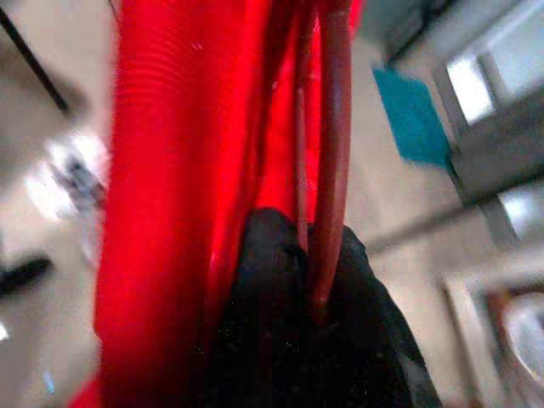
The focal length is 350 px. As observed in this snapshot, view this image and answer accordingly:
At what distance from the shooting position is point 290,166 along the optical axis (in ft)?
0.368

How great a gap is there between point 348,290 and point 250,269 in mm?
18

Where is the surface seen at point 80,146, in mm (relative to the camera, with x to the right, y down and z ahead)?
(-431, -119, 775)

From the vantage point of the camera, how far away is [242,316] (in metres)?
0.057

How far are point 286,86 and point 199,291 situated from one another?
8.0 centimetres

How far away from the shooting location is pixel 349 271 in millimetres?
64

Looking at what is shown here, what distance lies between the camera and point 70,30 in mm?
880

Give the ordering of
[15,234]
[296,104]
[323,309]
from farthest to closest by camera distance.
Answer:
[15,234]
[296,104]
[323,309]

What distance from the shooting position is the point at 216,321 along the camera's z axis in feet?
0.212

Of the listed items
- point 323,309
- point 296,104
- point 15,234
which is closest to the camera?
point 323,309

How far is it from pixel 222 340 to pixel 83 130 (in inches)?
34.25

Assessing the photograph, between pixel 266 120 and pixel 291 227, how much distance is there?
46 mm

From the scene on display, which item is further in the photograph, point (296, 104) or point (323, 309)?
point (296, 104)

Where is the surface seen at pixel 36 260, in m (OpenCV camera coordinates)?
(-0.463, 0.121, 0.674)

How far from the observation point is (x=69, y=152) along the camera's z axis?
75.9 centimetres

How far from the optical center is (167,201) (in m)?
0.063

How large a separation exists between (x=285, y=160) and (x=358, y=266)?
5.6cm

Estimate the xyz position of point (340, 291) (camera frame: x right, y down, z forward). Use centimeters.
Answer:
(1.2, 1.6, 6.1)

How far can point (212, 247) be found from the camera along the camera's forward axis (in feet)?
0.229

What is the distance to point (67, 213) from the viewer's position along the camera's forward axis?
0.724 meters

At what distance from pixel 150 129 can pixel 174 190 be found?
1.2 centimetres

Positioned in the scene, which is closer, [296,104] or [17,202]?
[296,104]
